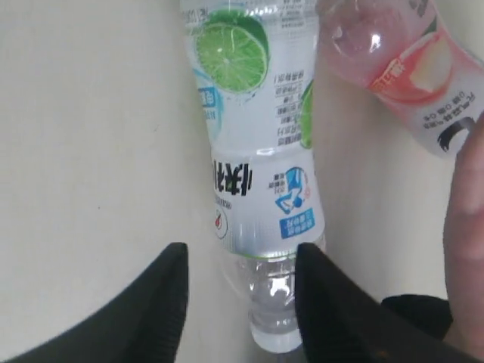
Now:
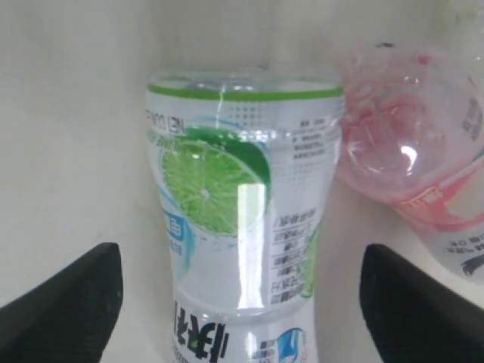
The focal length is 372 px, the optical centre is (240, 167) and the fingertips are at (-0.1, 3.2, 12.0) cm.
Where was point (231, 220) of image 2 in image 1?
[245, 79]
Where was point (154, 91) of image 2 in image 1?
out of view
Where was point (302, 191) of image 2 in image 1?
[291, 54]
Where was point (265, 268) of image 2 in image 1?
[271, 116]
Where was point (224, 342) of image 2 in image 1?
[249, 177]
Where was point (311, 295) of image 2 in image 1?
[309, 148]
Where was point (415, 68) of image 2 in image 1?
out of view
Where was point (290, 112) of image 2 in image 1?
out of view
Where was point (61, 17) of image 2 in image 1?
out of view
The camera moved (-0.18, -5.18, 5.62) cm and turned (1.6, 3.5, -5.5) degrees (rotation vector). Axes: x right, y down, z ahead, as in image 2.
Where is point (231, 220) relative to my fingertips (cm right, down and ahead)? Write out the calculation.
In image 1: (245, 79)
Lens distortion: small
Without the rotation = (245, 79) rotated by (-1.6, -3.5, 5.5) degrees = (230, 90)
Shift in y = 90 − 220 = -130 px
Pixels from centre = 90 − 167 = -77 px
Depth = (focal length × move down − pixels from centre × move ahead) / shift = (372 × (-5.18) − (-77) × 5.62) / (-130) = (-1926.96 − (-432.74)) / (-130) = -1494.22 / (-130) = 11.5 cm
Right of the camera = (x − centre x) × depth / focal length = (231 − 240) × 11.5 / 372 = -0.3 cm
Down from the camera = (y − centre y) × depth / focal length = (220 − 167) × 11.5 / 372 = 1.6 cm
From the fingertips = (right, down, depth) − fingertips = (-0.3, 1.6, 11.5) − (-0.1, 3.2, 12.0) = (-0.2, -1.6, -0.5) cm
Would closing now pinch that exact spot? maybe
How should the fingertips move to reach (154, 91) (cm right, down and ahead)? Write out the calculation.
In image 1: out of view, so can't triangulate
Depth ≈ 11.4 cm
Right of the camera = (x − centre x) × depth / focal length = (154 − 240) × 11.4 / 372 = -2.6 cm
Down from the camera = (y − centre y) × depth / focal length = (91 − 167) × 11.4 / 372 = -2.3 cm
From the fingertips = (right, down, depth) − fingertips = (-2.6, -2.3, 11.4) − (-0.1, 3.2, 12.0) = (-2.5, -5.5, -0.6) cm
Would closing now pinch that exact spot? no
